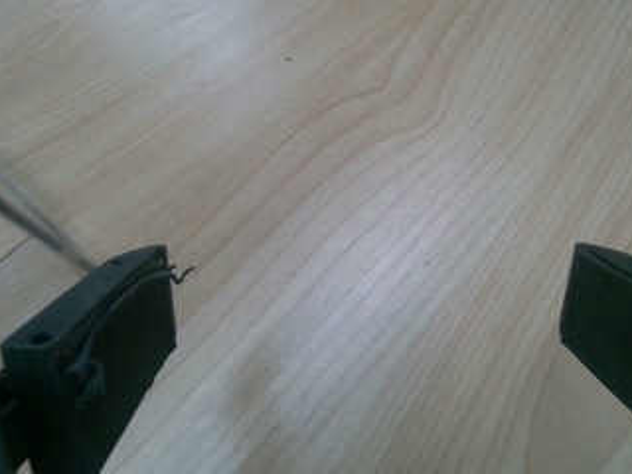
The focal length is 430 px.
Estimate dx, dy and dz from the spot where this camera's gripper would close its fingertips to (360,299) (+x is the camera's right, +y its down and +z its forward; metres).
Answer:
(0.004, 0.013, 0.026)

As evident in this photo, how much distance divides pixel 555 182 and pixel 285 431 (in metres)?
0.126

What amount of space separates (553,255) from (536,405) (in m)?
0.050

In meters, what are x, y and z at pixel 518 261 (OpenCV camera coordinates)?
(0.067, 0.008, 0.142)

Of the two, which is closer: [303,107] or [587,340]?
[587,340]

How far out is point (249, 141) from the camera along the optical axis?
174 millimetres

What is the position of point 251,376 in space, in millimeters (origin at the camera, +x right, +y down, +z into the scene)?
(-20, 43, 131)

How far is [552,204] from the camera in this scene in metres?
0.150

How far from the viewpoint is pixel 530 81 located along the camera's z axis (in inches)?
6.97

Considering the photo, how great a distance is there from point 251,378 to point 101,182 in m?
0.100

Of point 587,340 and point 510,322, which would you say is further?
point 510,322

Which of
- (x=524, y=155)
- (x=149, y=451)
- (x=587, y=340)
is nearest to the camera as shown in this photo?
(x=587, y=340)

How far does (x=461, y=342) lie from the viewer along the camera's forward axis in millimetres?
131

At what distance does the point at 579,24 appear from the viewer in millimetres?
192

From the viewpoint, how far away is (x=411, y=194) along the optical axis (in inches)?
6.16

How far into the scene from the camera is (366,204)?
0.156 meters

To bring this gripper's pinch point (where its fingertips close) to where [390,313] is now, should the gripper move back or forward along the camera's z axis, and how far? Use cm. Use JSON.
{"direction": "forward", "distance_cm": 2.3}

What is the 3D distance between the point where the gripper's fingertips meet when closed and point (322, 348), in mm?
35

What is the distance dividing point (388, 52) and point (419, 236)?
0.093m

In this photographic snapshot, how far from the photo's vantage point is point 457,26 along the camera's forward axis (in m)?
0.196

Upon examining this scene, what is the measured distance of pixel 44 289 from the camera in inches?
5.87

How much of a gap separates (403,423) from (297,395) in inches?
1.25

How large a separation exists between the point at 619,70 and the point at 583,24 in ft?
0.100

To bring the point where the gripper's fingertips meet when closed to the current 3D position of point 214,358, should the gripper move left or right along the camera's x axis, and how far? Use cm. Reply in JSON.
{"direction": "left", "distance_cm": 4.3}

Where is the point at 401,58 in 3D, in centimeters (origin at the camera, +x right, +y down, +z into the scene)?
(3.8, -7.9, 18.9)

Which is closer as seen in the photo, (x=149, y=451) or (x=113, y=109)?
(x=149, y=451)

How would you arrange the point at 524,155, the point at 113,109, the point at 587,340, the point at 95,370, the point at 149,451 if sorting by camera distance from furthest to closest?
1. the point at 113,109
2. the point at 524,155
3. the point at 149,451
4. the point at 587,340
5. the point at 95,370
